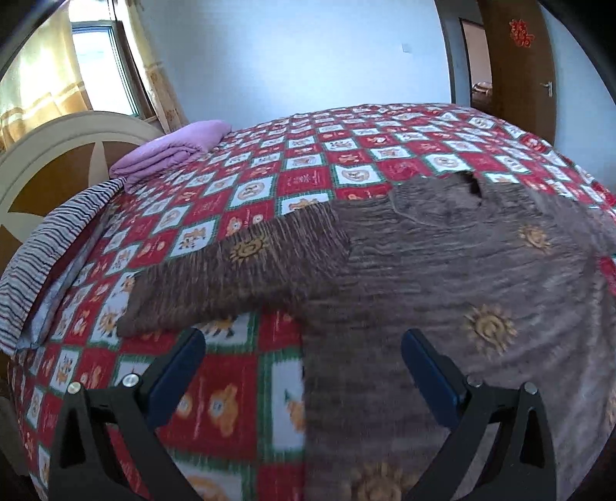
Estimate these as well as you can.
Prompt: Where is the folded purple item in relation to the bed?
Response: The folded purple item is on top of the bed, near the headboard.

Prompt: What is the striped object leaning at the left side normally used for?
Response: Resting the head on

Prompt: How much extra depth does the point at x=234, y=115 have over the point at x=246, y=186 in centimeters? Just the number.
Response: 126.0

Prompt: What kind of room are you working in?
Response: A bedroom

Prompt: Say which is nearer to the lens: the point at x=353, y=409 or the brown sweater at x=442, y=269.
Response: point at x=353, y=409

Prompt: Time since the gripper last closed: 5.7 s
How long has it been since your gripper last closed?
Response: 5.7 s

